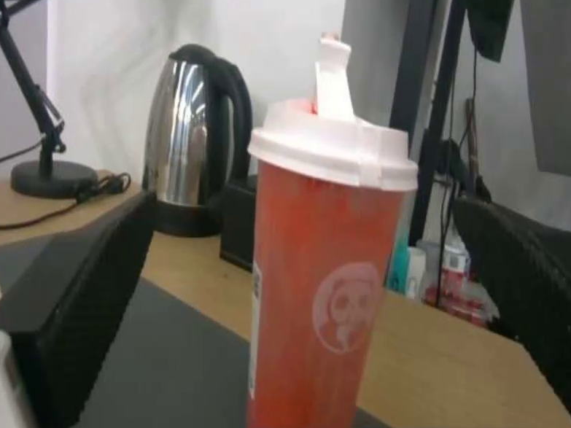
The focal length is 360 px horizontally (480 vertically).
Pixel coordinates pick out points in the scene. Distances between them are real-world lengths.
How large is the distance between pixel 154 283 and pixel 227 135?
0.23 meters

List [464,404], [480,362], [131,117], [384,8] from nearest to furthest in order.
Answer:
[464,404]
[480,362]
[384,8]
[131,117]

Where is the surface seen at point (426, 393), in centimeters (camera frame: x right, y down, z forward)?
(14.4, 13.8, 37.0)

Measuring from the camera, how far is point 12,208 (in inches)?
22.02

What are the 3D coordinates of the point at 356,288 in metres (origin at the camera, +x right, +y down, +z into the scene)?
(0.032, 0.025, 0.163)

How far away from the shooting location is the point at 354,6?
0.57 metres

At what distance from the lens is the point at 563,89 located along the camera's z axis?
47.58 inches

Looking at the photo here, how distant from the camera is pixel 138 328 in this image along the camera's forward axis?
0.36 metres

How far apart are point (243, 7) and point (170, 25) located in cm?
20.0

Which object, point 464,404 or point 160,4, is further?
point 160,4

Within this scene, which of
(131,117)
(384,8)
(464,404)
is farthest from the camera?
(131,117)

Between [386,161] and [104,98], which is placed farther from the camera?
[104,98]

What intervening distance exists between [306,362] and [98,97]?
914 mm

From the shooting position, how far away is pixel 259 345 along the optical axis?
18.6 centimetres

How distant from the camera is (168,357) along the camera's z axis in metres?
0.34

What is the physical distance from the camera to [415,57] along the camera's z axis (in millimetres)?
605

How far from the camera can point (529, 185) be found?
2.27 m

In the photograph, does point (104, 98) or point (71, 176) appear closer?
point (71, 176)

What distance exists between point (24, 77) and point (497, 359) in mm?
857

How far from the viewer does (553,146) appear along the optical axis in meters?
1.37

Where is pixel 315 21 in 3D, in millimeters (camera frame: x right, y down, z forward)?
(48, -234, 566)

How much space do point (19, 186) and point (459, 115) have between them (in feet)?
7.46

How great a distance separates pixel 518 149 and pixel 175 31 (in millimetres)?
2302
